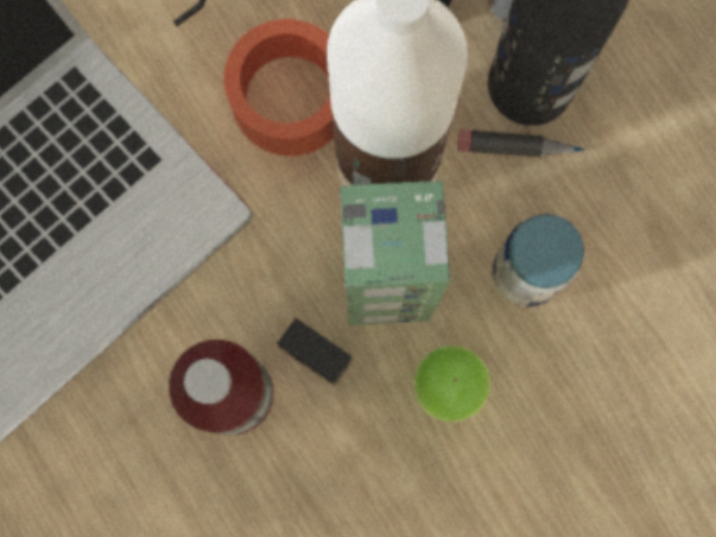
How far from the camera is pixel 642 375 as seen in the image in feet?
2.704

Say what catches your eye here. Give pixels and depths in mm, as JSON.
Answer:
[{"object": "bottle", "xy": [220, 387], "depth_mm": 683}, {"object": "jar", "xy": [537, 260], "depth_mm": 743}, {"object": "laptop", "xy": [4, 183], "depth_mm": 842}]

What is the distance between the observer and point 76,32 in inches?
33.81

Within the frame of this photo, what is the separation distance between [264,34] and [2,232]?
0.269 metres

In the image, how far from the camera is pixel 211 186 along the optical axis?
84.3 centimetres

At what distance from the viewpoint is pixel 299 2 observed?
88.6cm

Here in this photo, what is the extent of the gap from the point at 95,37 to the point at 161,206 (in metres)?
0.165

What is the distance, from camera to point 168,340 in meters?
0.831

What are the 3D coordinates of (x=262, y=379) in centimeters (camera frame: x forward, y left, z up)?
(73.1, 7.0, -8.1)

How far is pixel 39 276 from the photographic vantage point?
0.829 metres

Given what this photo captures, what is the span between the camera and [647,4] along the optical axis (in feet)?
2.905

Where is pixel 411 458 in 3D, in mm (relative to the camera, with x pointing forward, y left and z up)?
(812, -44, -156)

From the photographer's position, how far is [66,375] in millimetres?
814
